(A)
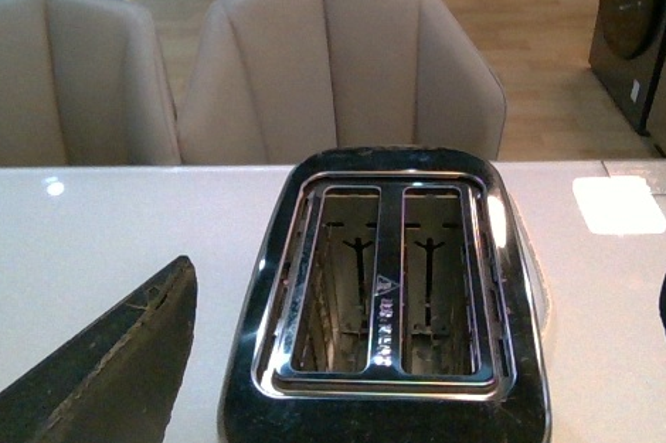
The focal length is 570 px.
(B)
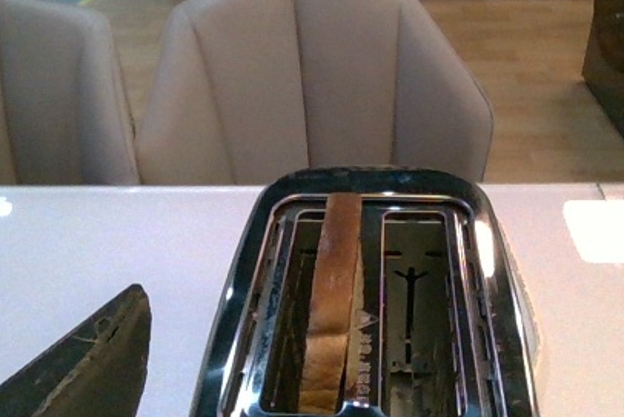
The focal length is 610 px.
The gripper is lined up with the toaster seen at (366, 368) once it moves 0.1 centimetres to the left and 14.2 centimetres down.
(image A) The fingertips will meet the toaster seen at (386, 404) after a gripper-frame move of 0.6 centimetres to the left, 14.4 centimetres down and 7.9 centimetres forward.
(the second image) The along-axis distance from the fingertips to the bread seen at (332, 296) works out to 13.2 centimetres.
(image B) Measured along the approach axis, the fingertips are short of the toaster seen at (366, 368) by 11.7 centimetres.
